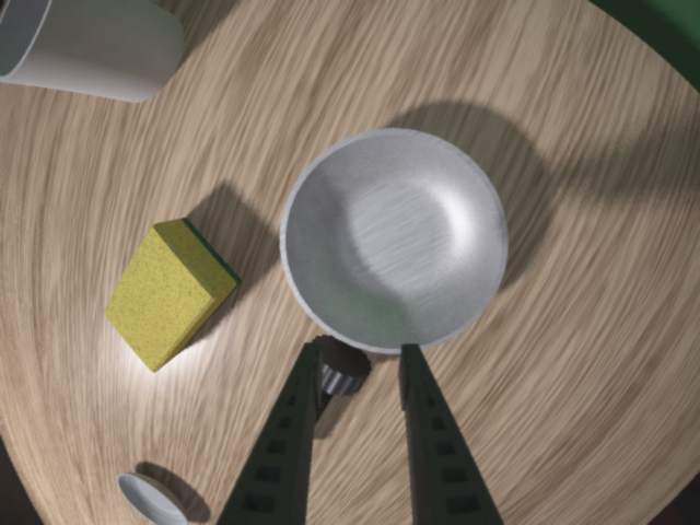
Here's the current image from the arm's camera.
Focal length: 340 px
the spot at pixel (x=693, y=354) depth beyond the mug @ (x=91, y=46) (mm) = 52
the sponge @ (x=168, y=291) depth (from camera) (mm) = 184
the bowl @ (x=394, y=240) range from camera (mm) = 186
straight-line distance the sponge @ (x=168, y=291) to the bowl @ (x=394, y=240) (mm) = 134
